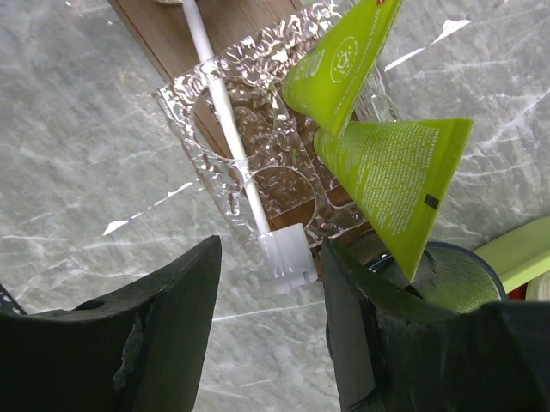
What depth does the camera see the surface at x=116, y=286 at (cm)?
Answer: About 29.0 cm.
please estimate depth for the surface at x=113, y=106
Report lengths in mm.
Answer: About 251 mm.
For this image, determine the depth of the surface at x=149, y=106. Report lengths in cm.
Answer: About 25.2 cm.
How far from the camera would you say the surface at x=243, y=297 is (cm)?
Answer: About 29.6 cm.
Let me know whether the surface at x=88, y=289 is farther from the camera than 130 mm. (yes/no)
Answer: Yes.
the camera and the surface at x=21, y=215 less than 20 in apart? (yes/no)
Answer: Yes.
